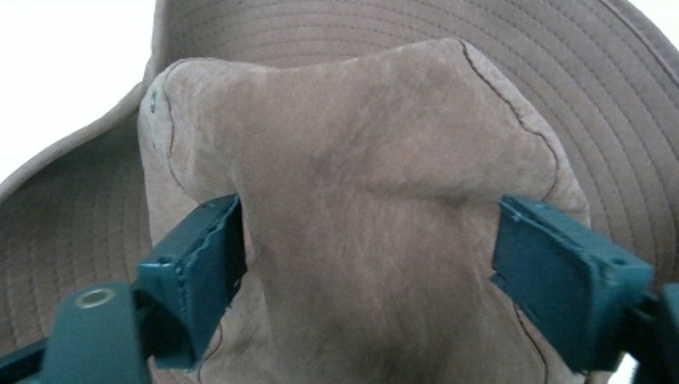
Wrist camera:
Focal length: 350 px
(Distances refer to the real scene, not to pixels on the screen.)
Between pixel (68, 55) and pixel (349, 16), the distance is 18.1cm.
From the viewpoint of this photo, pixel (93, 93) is 21.5cm away.
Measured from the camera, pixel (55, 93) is 21.4cm away.
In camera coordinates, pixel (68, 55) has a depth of 21.9cm.
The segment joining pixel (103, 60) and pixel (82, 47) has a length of 1.7cm.
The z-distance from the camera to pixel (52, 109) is 21.3cm.
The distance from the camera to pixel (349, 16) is 22.3cm.
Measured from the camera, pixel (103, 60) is 21.9cm away.
